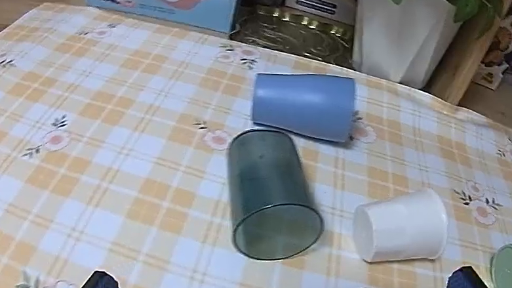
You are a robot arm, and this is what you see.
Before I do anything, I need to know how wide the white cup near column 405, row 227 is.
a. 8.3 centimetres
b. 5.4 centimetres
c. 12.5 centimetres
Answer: b.
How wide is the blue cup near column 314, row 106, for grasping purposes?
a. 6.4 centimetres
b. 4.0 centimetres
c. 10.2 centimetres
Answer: a.
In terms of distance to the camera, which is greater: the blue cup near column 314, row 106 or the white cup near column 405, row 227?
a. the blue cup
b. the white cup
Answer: a.
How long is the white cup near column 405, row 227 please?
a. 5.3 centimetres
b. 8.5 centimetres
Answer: b.
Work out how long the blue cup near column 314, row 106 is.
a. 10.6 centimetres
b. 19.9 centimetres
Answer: a.
